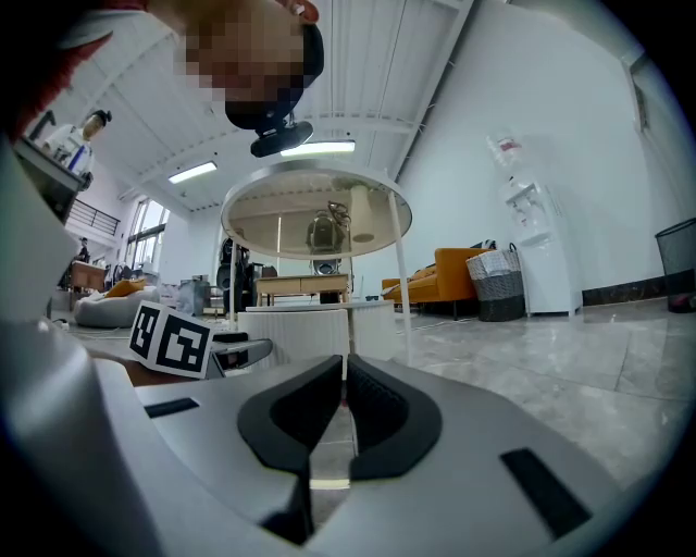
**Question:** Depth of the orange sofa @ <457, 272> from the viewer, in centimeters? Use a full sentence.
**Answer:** Looking through the camera, the orange sofa @ <457, 272> is about 111.3 cm away.

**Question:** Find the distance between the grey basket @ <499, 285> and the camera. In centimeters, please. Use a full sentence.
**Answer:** The depth of the grey basket @ <499, 285> is 75.4 cm.

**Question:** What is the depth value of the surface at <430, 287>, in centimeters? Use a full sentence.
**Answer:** The surface at <430, 287> lies at roughly 126.8 cm from the camera.

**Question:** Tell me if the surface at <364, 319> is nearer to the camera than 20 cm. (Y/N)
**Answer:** N

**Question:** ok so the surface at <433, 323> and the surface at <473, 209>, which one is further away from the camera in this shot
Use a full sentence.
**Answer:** As for the surface at <433, 323> and the surface at <473, 209>, the farther away is the surface at <473, 209>.

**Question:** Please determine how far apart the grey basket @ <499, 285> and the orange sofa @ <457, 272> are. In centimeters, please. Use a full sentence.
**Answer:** Going straight from the grey basket @ <499, 285> to the orange sofa @ <457, 272> covers 37.0 cm.

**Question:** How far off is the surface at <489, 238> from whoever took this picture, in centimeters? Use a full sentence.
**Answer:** The z-distance from the camera to the surface at <489, 238> is 127.0 cm.

